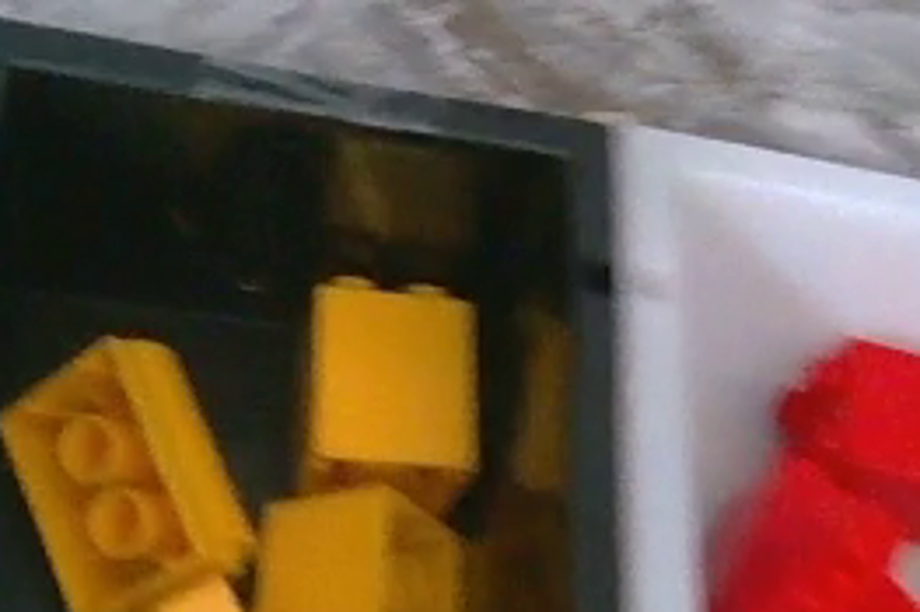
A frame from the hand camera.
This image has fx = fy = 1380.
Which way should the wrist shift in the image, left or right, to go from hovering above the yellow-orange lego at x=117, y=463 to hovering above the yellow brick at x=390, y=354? Right
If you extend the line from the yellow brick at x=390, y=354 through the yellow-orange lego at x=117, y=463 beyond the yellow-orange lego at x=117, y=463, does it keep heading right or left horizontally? Left
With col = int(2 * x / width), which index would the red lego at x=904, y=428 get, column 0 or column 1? Column 1
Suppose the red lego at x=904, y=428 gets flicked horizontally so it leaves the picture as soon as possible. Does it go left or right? Right
